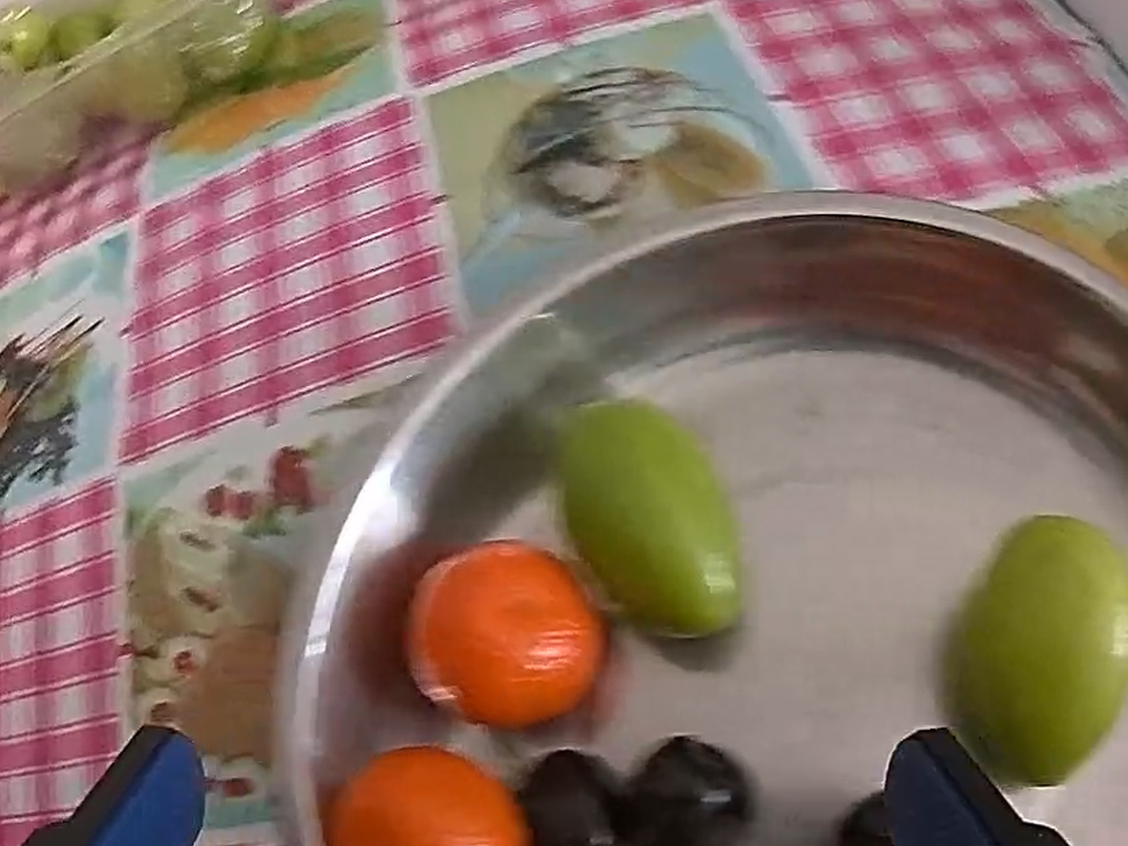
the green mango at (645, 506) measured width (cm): 3
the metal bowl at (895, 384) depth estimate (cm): 20
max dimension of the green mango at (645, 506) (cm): 6
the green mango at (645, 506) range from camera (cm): 17
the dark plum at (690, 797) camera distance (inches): 6
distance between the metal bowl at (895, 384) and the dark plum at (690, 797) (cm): 12
